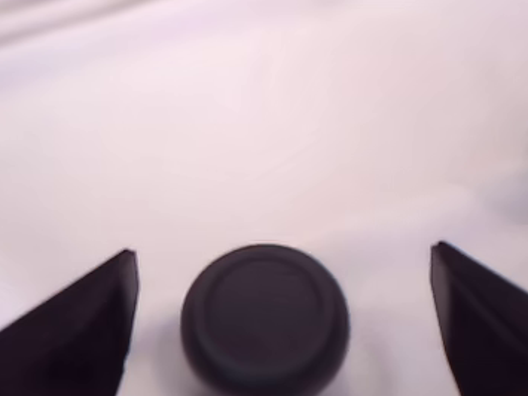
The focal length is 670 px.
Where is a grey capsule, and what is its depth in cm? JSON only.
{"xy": [265, 332], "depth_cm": 14.2}
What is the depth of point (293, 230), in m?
0.197
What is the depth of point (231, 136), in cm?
22.4
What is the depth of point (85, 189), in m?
0.211
